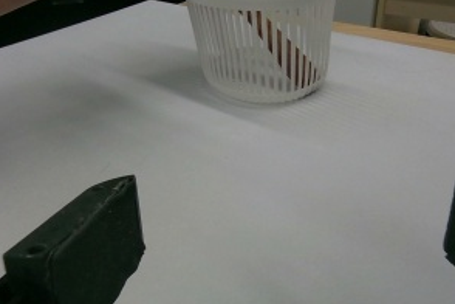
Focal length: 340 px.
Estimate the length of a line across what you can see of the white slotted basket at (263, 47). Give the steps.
Actual size ≈ 12.0 cm
Edge pixels: (195, 42), (330, 42)
Size in the image = 330 - 195 = 135 px
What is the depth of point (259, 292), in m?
0.167
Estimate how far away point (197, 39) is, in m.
0.305
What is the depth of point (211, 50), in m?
0.294
